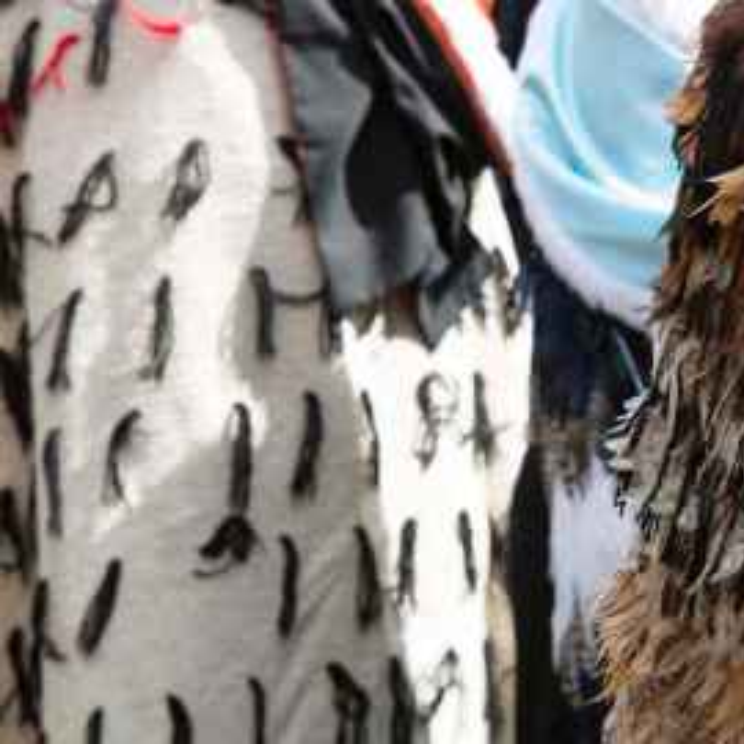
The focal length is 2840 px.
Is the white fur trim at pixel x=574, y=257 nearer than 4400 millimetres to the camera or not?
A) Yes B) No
A
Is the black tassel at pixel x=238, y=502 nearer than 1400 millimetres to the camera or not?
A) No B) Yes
A
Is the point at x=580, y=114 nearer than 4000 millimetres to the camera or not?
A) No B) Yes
B
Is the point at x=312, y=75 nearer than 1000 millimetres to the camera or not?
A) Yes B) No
B
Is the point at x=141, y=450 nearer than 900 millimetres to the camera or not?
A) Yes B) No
B
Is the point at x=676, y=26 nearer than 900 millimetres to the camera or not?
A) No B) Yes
A
